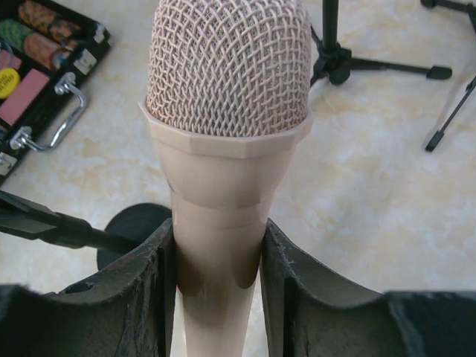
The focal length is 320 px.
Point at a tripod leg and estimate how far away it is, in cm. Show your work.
Position in the image: (438, 72)
Opposite edges: (349, 64), (452, 74)
Apparent size = √((452 - 349)² + (74 - 64)²) = 103 px
Physical size ≈ 10.6 cm
Distance = focal length · physical size / apparent size = 320 · 10.6 / 103 = 32.9 cm
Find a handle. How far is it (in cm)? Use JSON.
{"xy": [21, 140], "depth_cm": 43.4}
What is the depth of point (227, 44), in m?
0.073
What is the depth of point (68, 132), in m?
0.457
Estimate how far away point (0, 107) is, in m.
0.477
